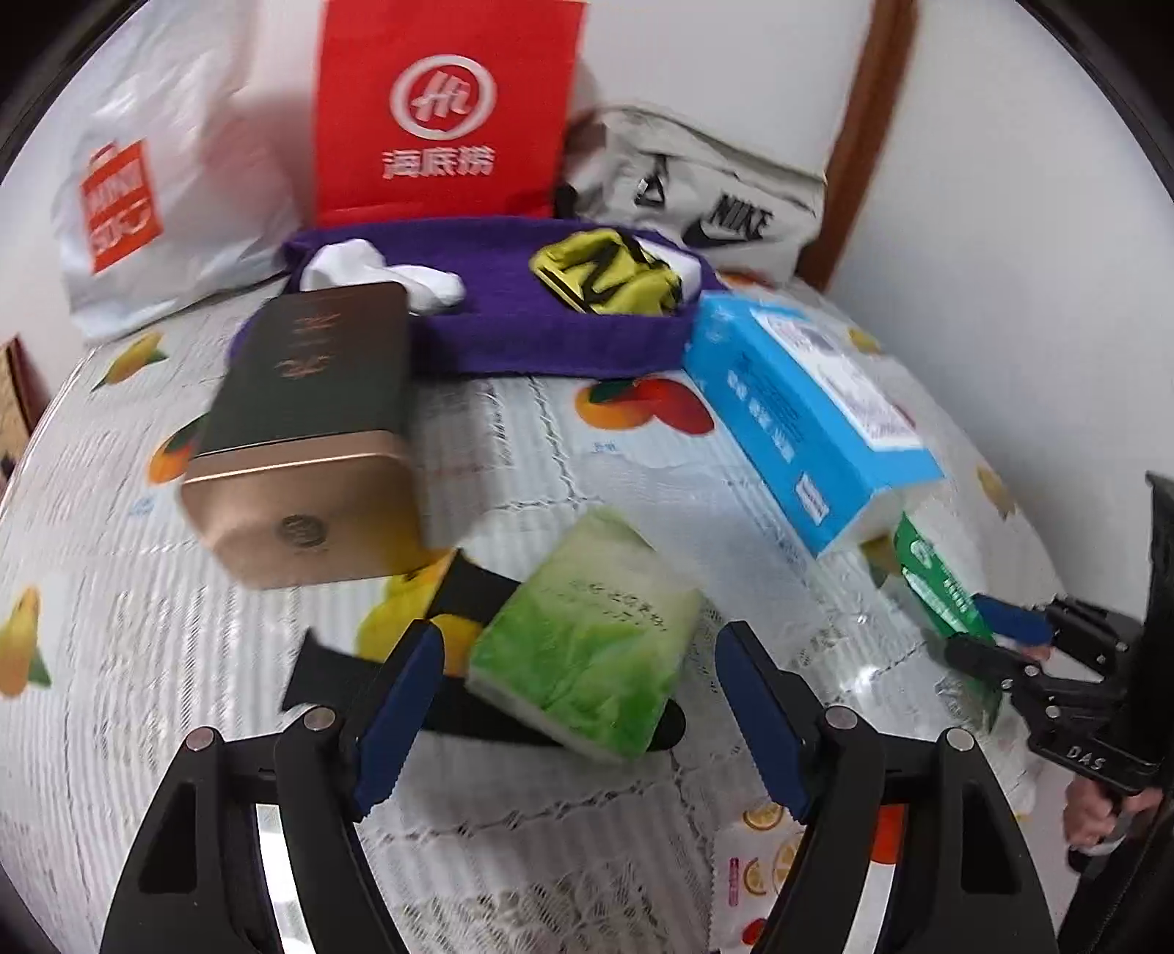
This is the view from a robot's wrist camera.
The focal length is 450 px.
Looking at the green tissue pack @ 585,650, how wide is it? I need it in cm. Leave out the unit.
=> 5.4
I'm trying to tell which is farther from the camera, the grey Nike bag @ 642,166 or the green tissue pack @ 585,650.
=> grey Nike bag
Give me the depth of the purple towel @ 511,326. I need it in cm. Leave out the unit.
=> 22.1
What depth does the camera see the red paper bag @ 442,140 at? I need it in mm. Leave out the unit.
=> 279
